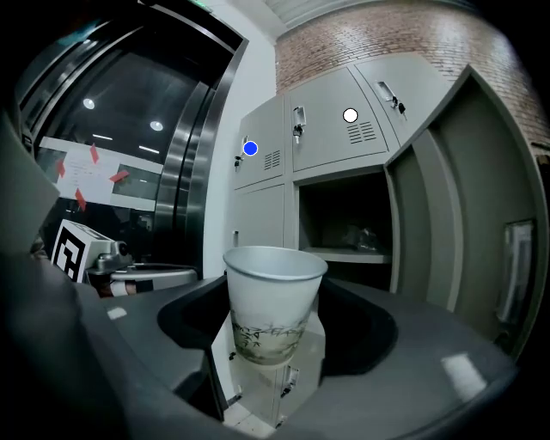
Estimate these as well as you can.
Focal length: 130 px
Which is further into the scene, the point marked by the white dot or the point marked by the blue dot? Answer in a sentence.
The point marked by the blue dot is deeper.
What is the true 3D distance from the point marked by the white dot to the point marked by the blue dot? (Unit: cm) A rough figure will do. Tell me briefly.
approx 40 cm
